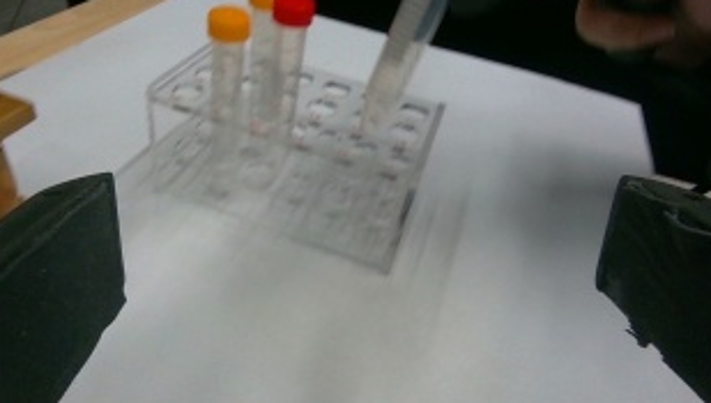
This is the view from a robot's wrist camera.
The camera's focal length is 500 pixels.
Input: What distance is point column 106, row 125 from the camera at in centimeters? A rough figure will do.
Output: 35 cm
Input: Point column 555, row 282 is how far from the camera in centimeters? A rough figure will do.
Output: 31 cm
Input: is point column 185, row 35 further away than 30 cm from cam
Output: yes
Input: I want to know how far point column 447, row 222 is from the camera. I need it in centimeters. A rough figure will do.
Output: 33 cm
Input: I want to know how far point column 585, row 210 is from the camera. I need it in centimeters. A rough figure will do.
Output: 37 cm
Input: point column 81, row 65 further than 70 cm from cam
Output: no
